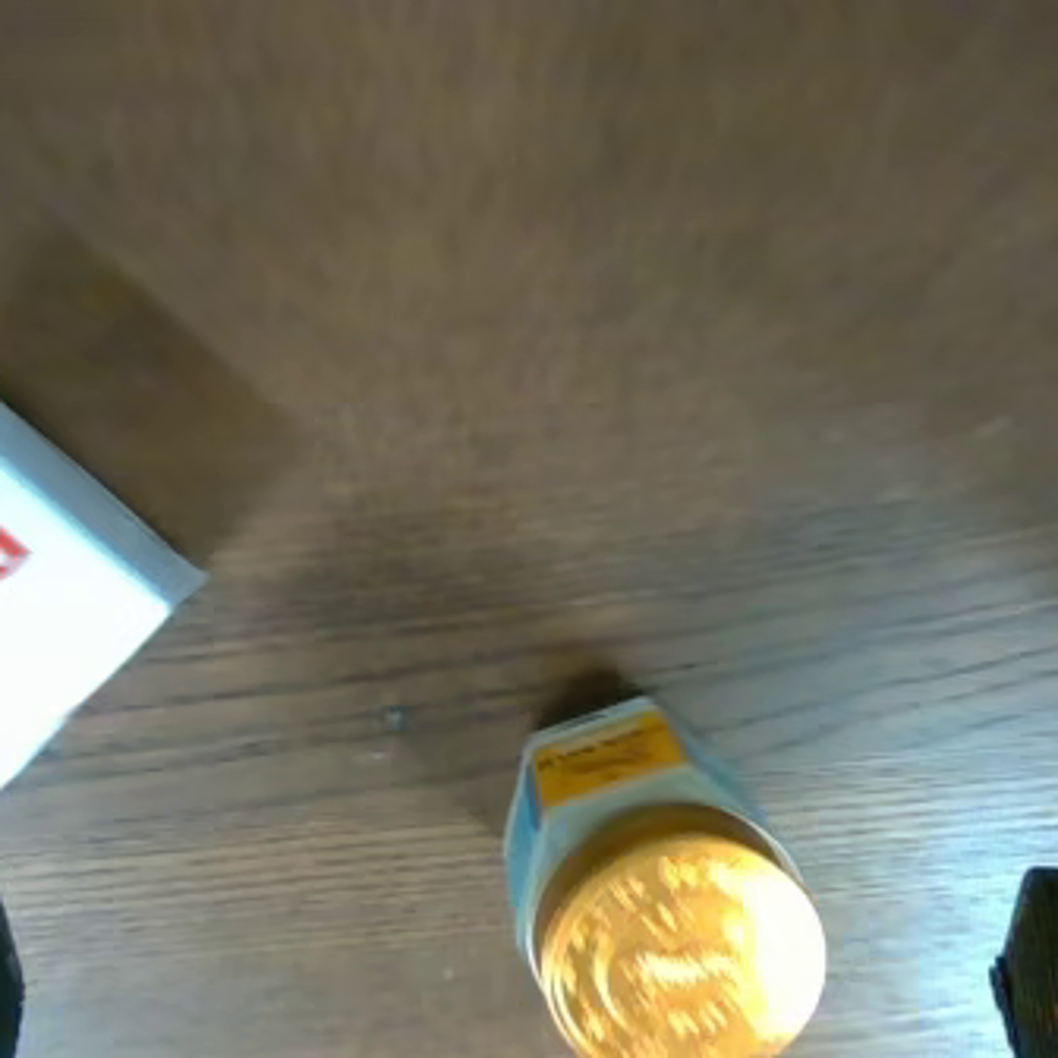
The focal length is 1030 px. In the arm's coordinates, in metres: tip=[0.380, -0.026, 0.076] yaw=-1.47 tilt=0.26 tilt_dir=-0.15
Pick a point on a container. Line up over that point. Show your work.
Container: pixel (659, 902)
Going straight down, the gripper lands at: (482, 658)
Offset right in the image ≈ 0.022 m
Offset up in the image ≈ -0.018 m
Image right, in the arm's axes = (cos(yaw), sin(yaw)) = (cos(-1.47), sin(-1.47)) = (0.101, -0.995)
Image up, in the arm's axes = (-sin(yaw), cos(yaw)) = (0.995, 0.101)
Move = offset right * image right + offset up * image up = 0.022 * (0.101, -0.995) + (-0.018) * (0.995, 0.101) = (-0.016, -0.024) m
New position = tip + move = (0.380, -0.026) + (-0.016, -0.024) = (0.364, -0.050) m
Distance to move = sqrt((-0.016)^2 + (-0.024)^2) = 0.029 m
Lined up to begin with (within 0.02 m)? 0.029 >= 0.02, so no
